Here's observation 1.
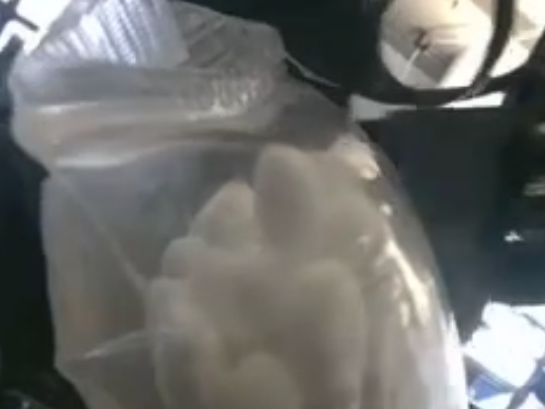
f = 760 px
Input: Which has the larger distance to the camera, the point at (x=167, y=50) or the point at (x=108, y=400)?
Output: The point at (x=167, y=50).
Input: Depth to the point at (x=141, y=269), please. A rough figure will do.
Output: Approx. 8 centimetres.
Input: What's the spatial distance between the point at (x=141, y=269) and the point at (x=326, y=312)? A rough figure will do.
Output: Approx. 2 centimetres.
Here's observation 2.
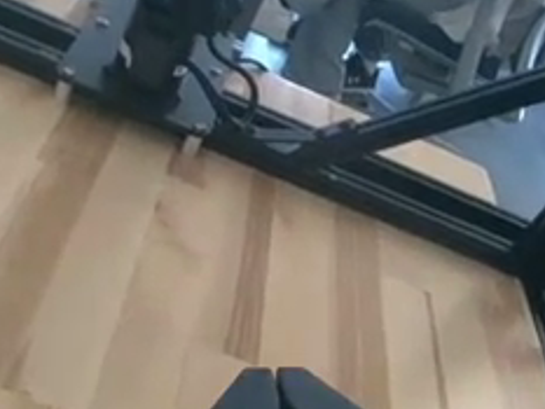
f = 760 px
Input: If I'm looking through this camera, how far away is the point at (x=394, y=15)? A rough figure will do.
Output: Approx. 229 centimetres.
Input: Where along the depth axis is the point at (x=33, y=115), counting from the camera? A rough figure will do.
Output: Approx. 55 centimetres.
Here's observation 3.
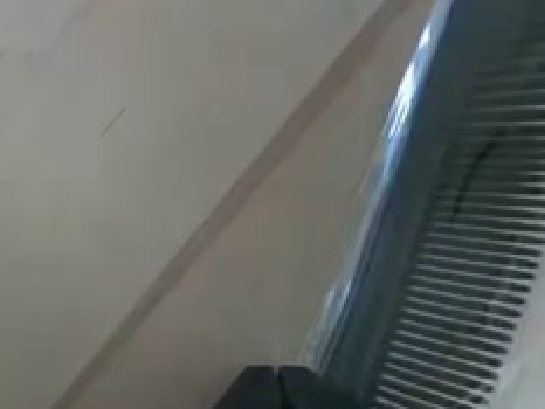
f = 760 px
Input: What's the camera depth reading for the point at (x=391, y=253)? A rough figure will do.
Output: Approx. 11 centimetres.
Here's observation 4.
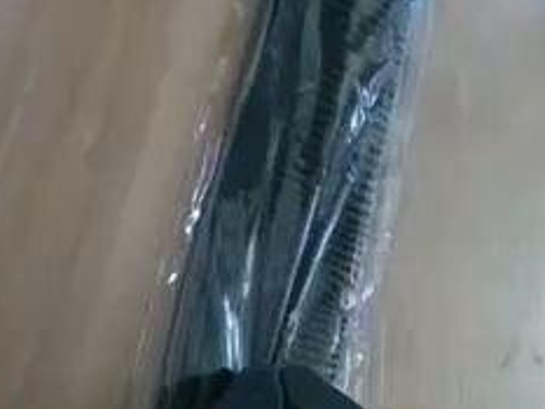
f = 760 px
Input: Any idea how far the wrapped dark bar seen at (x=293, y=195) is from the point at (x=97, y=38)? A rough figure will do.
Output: Approx. 3 centimetres.
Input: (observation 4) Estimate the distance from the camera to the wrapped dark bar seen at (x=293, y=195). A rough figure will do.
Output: Approx. 10 centimetres.
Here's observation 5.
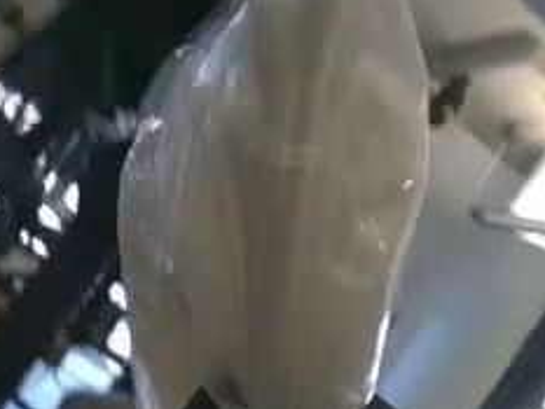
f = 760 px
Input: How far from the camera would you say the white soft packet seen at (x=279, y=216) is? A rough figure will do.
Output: Approx. 9 centimetres.
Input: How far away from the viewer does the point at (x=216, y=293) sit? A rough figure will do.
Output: Approx. 9 centimetres.
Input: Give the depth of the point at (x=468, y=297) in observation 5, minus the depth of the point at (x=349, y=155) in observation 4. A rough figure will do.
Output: 456 centimetres.
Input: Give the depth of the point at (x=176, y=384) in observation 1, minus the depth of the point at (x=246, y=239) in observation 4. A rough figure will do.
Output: -3 centimetres.
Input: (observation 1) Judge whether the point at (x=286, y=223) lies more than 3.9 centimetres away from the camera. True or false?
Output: True.
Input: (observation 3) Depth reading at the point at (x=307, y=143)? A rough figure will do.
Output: Approx. 10 centimetres.
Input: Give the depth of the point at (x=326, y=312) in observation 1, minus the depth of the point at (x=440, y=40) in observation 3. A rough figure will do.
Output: -4 centimetres.
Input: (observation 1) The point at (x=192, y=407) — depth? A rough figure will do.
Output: Approx. 7 centimetres.
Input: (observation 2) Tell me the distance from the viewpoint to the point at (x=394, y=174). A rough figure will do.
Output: Approx. 67 centimetres.
